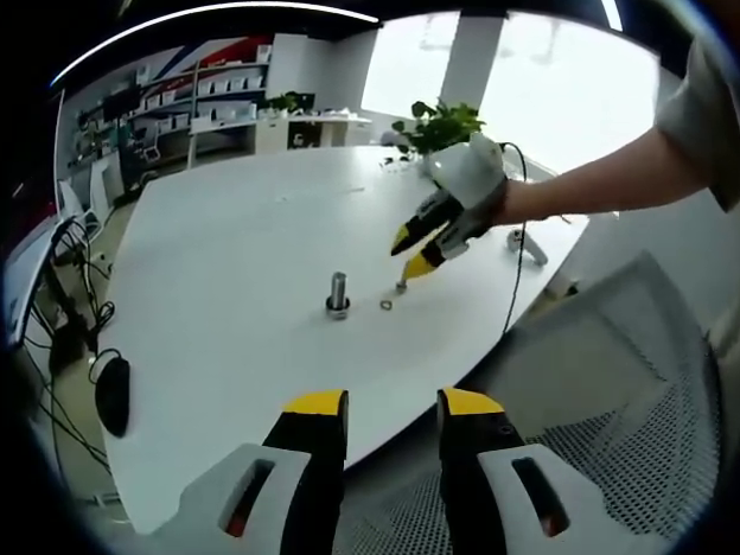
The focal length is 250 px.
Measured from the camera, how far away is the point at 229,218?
20.67 inches

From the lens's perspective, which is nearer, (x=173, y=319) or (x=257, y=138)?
(x=173, y=319)

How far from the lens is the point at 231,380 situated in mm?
250

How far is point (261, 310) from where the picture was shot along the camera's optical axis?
1.117 ft

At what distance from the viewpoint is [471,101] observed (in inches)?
96.15

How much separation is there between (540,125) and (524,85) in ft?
1.756

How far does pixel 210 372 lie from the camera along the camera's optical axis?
0.249 metres

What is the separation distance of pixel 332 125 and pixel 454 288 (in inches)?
141.15

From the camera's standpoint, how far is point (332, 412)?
0.275 ft

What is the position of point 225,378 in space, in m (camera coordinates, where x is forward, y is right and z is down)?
(0.249, -0.176, 0.120)

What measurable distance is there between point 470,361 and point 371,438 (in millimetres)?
175

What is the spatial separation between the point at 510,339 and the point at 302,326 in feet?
1.057

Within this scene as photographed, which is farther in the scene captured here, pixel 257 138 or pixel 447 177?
pixel 257 138

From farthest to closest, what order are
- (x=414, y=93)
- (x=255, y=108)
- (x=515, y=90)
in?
(x=414, y=93) → (x=255, y=108) → (x=515, y=90)

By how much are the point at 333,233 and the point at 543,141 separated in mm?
2934

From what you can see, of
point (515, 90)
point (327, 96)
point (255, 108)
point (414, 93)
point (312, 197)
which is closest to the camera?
point (312, 197)

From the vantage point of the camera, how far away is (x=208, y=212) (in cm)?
53.9

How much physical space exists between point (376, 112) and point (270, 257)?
173.66 inches

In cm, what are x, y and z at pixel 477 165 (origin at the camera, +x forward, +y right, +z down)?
(20.9, 10.2, -10.9)

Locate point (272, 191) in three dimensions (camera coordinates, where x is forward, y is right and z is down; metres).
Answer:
(0.666, -0.288, -0.249)

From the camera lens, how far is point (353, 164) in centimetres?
98.2

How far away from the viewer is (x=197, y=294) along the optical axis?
33.8 cm

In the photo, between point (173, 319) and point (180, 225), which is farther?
point (180, 225)
